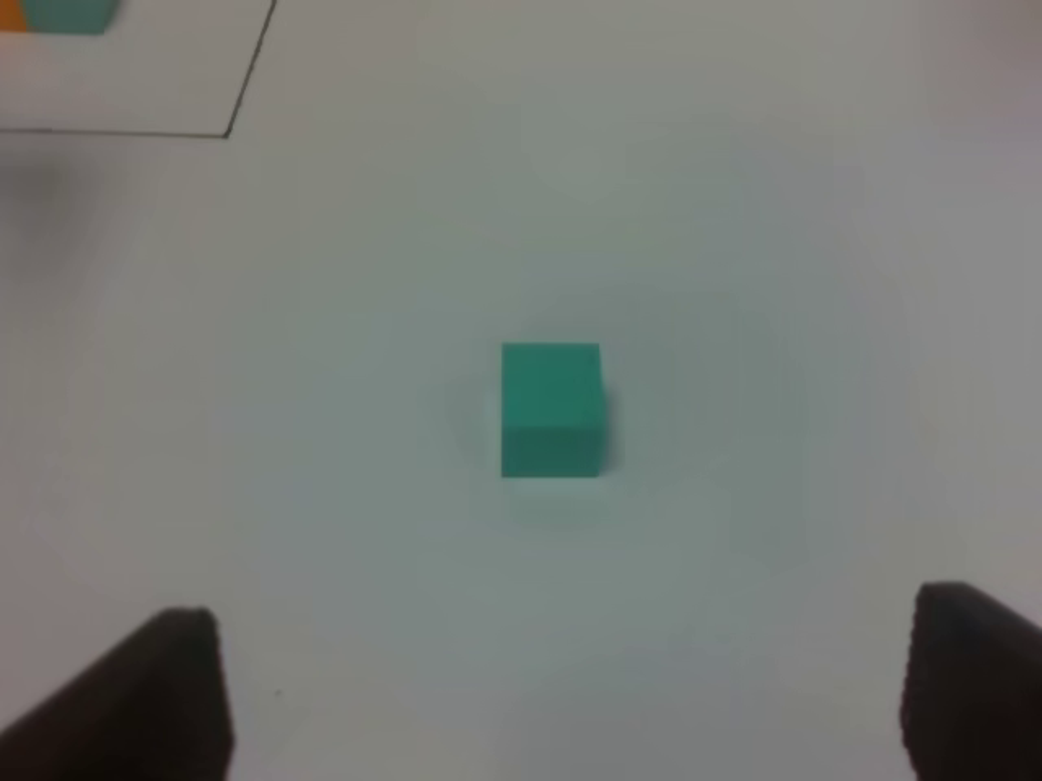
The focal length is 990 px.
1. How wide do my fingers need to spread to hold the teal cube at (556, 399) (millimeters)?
approximately 41 millimetres
